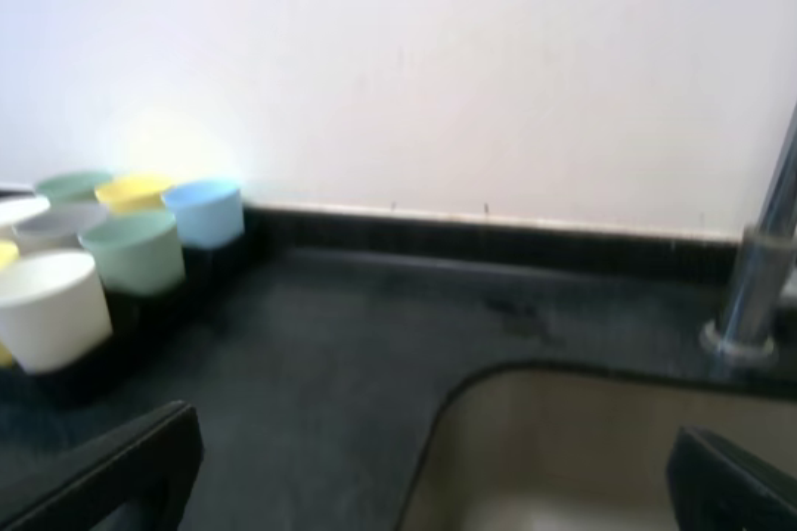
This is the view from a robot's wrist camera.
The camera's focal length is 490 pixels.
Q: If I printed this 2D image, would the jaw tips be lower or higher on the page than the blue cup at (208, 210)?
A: In the 2D image, the jaw tips appear lower than the blue cup at (208, 210).
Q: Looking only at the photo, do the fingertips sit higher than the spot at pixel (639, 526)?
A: Yes.
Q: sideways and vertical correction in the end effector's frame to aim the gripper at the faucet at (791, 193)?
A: To center the faucet at (791, 193) on the tool axis, the gripper moves 23.8 cm to the right and 3.3 cm down.
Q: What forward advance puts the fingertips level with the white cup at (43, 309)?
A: The white cup at (43, 309): 20.0 cm.
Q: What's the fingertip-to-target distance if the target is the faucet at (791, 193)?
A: I'd put it at 34.5 cm.
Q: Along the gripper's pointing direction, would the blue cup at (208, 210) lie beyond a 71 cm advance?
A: No
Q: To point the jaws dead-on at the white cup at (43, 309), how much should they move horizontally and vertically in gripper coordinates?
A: It's 27.0 cm to the left and 10.1 cm down.
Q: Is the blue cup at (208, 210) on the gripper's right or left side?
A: Hmm, left.
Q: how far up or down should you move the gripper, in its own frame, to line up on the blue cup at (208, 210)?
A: The up/down move of the end effector in its own frame that lines it up with the blue cup at (208, 210) is 9.6 cm down.
